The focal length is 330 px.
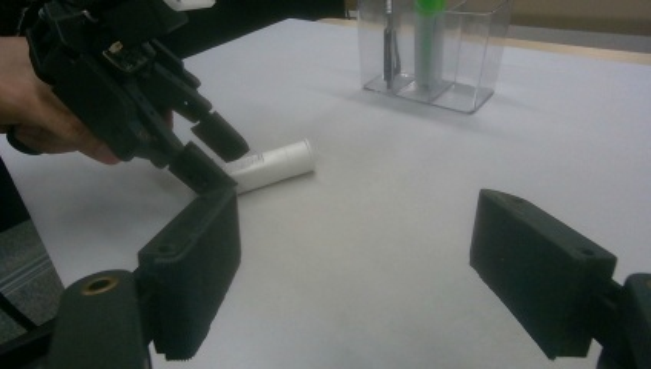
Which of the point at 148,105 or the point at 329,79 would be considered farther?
the point at 329,79

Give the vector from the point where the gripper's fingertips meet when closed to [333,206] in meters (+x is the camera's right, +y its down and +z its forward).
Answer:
(-0.003, 0.009, 0.122)

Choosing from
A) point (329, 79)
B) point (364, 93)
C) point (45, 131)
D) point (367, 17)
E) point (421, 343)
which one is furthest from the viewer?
point (329, 79)

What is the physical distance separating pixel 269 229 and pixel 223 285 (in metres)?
0.14

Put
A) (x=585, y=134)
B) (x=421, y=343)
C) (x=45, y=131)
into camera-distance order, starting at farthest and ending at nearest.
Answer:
(x=585, y=134) → (x=45, y=131) → (x=421, y=343)

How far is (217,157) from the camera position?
0.30 m

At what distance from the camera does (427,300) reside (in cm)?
17.3

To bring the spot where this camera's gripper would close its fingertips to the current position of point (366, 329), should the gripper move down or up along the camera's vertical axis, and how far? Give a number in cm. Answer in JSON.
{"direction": "down", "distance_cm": 6.5}

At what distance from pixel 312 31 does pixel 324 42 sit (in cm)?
7.1

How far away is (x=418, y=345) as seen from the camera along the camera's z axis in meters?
0.16

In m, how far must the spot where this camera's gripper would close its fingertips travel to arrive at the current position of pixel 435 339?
0.09

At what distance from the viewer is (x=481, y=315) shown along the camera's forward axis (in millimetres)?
163

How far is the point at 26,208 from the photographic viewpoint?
275 mm

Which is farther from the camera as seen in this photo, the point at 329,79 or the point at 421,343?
the point at 329,79

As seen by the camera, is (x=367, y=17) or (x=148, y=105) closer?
(x=148, y=105)

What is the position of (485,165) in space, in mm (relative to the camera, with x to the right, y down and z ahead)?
(121, -14, 250)

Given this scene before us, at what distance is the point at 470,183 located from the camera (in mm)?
237

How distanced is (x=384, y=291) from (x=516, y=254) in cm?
10.8

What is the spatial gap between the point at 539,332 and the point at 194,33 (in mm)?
848

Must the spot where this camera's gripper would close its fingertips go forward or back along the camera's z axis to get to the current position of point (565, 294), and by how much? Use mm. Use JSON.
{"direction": "back", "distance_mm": 46}

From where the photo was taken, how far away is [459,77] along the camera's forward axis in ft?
0.97

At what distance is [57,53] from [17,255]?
1.34 m

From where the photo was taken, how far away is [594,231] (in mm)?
193

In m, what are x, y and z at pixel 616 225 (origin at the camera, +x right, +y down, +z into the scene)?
(0.171, 0.024, 0.195)

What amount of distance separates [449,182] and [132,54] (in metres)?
0.23

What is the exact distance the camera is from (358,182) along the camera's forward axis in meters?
0.25

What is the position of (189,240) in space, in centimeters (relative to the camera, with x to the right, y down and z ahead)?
(-2.8, 1.2, 6.9)
